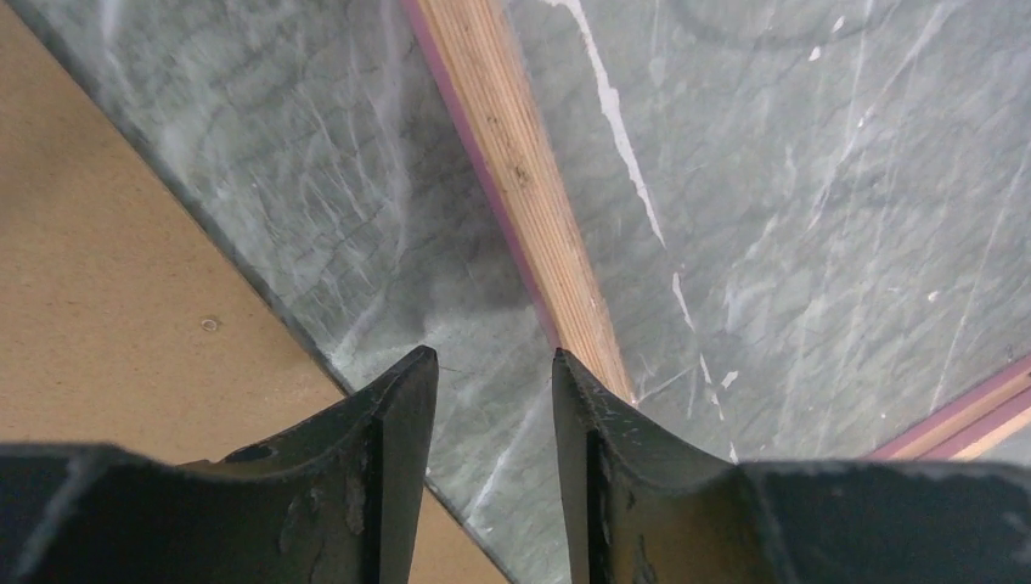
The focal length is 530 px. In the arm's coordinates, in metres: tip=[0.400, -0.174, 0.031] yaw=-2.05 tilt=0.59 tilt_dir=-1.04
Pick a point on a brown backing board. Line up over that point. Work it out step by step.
Brown backing board: pixel (119, 374)
Where the gripper would land: (476, 330)
Error right in the picture ~ -0.094 m
Error up in the picture ~ 0.005 m (measured in the arm's xy plane; from this camera angle, the point appears below the landing spot)
Picture right, in the arm's axes = (cos(yaw), sin(yaw)) = (cos(-2.05), sin(-2.05)) = (-0.461, -0.887)
Picture up, in the arm's axes = (-sin(yaw), cos(yaw)) = (0.887, -0.461)
Move = error right * picture right + error up * picture up = -0.094 * (-0.461, -0.887) + 0.005 * (0.887, -0.461) = (0.048, 0.081) m
New position = tip + move = (0.400, -0.174) + (0.048, 0.081) = (0.448, -0.093) m
Distance to move = sqrt(0.048**2 + 0.081**2) = 0.094 m
Already lined up (within 0.02 m)? 0.094 >= 0.02, so no
